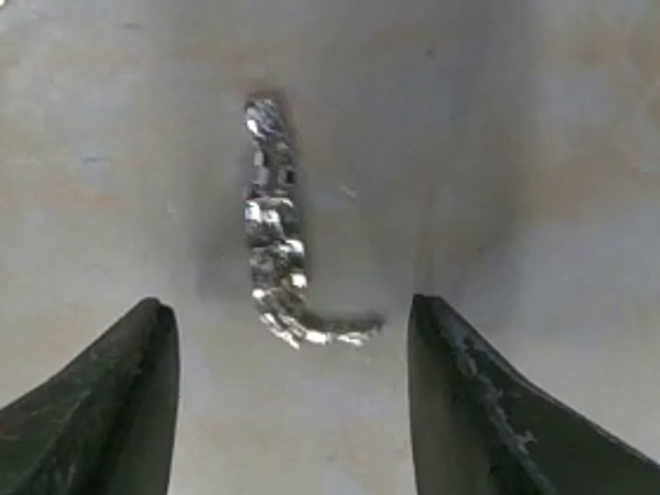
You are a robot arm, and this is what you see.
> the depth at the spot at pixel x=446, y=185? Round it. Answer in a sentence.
The spot at pixel x=446, y=185 lies at roughly 6 in from the camera.
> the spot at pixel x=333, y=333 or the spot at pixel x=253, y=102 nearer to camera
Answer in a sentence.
The spot at pixel x=333, y=333 and the spot at pixel x=253, y=102 differ in depth, and the closer of them is the spot at pixel x=253, y=102.
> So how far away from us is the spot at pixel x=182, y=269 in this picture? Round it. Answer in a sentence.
The picture puts the spot at pixel x=182, y=269 at a depth of 6 in.
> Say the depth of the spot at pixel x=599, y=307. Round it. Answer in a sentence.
Seen from the camera, the spot at pixel x=599, y=307 lies at a depth of 6 in.
